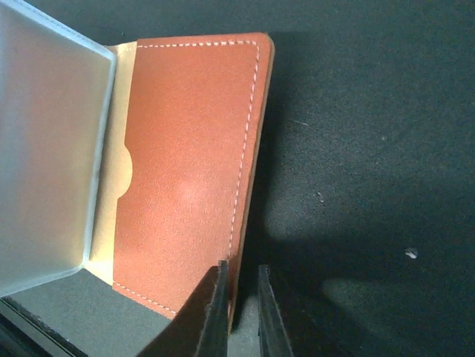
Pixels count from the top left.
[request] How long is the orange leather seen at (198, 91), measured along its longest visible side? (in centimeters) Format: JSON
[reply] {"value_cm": 10.0}
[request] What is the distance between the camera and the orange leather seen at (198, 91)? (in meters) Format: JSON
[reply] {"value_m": 0.098}
